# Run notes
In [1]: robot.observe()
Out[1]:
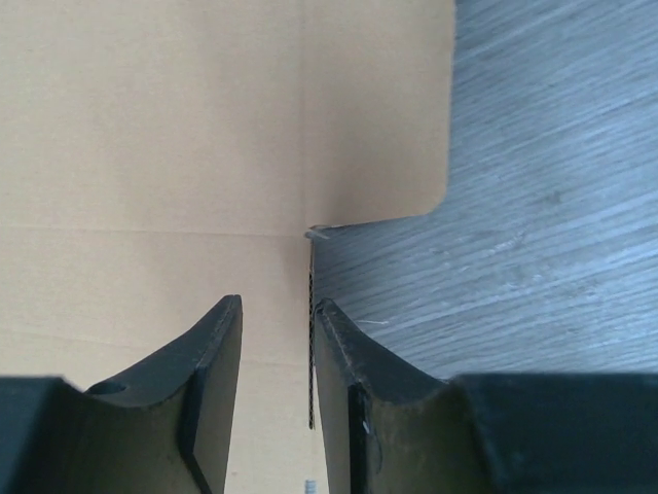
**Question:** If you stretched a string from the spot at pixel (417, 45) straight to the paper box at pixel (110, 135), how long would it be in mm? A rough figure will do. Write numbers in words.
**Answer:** One hundred forty-three millimetres

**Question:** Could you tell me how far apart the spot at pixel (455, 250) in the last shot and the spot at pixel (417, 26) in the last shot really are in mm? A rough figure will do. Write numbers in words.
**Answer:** Eighty-six millimetres

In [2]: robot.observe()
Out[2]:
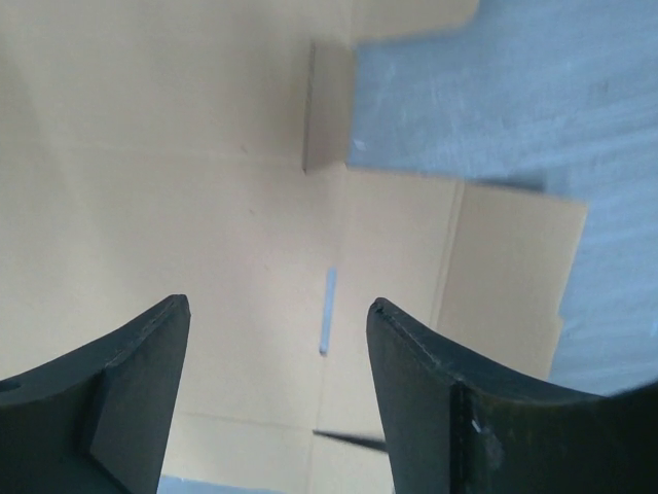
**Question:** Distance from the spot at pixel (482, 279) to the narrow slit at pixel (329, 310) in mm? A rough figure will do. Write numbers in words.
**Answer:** Ninety-two millimetres

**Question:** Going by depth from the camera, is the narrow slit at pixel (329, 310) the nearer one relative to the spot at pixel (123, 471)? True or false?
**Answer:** False

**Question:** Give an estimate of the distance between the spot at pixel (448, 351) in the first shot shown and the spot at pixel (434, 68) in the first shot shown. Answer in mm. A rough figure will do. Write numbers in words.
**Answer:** One hundred twelve millimetres

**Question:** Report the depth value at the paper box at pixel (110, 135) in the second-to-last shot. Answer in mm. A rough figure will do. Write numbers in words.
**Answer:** Two hundred four millimetres

